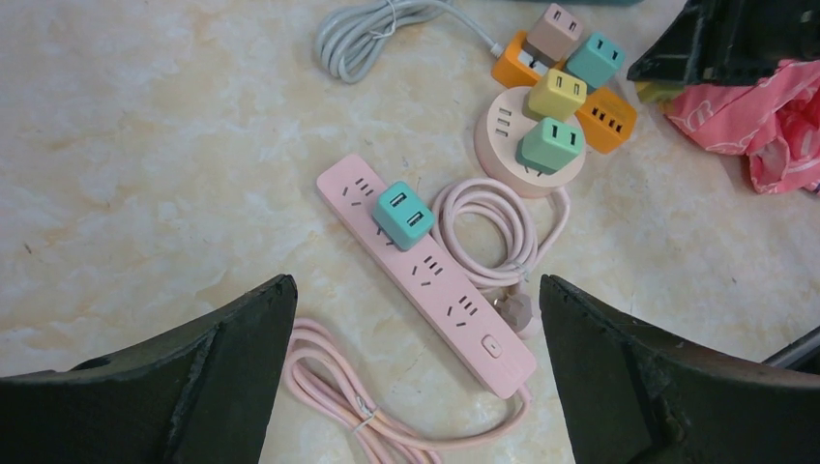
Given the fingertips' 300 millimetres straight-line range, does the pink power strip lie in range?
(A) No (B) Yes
(B) Yes
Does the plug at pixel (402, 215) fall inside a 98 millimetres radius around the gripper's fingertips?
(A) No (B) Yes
(A) No
